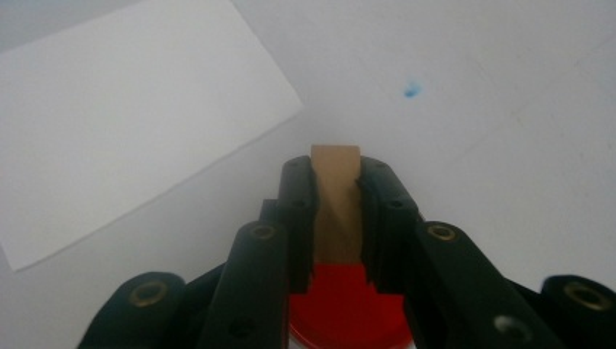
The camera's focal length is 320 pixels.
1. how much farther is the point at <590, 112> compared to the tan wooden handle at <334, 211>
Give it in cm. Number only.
10.1
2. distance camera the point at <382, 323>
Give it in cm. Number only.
12.8
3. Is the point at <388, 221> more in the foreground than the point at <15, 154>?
yes
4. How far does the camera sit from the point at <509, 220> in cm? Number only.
16.7
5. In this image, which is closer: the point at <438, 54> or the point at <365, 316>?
point at <365, 316>
